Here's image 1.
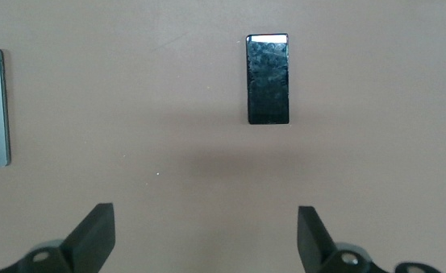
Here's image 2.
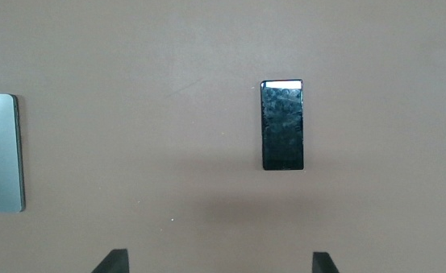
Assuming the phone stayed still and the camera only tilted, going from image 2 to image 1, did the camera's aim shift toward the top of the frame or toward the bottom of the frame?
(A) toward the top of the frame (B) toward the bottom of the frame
B
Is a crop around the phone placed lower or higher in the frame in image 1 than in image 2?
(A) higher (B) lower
A
